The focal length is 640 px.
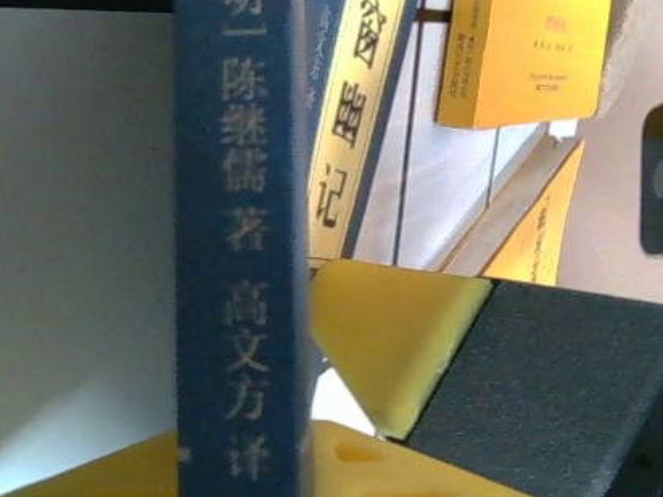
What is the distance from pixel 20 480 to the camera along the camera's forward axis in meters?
0.10

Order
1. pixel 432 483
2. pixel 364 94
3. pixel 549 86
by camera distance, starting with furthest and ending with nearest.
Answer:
pixel 549 86
pixel 364 94
pixel 432 483

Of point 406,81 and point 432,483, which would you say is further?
point 406,81

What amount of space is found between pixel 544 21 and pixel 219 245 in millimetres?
239

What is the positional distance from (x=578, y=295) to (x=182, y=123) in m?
0.09

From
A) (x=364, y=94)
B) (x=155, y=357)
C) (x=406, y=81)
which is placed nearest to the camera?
(x=155, y=357)

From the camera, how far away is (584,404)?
115 millimetres

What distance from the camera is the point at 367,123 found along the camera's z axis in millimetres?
155

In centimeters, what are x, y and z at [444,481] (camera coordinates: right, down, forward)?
(1.3, 2.6, 7.5)

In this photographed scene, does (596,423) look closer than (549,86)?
Yes

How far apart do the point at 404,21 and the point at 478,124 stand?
0.07m

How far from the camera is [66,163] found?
9.3 centimetres

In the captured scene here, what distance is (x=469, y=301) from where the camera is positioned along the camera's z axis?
11.9cm

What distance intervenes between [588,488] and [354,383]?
0.139ft

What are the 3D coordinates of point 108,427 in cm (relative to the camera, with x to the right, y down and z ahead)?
(-4.1, 3.3, 11.5)

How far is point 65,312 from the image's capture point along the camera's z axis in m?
0.10

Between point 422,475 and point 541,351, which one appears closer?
point 422,475

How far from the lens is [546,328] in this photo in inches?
4.59

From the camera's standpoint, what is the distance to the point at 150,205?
11.1 cm

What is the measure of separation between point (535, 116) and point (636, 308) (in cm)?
16.3

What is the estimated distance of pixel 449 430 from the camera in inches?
4.56

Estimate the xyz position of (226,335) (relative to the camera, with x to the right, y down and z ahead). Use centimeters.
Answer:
(-0.8, 0.7, 4.8)

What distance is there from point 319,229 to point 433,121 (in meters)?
0.10
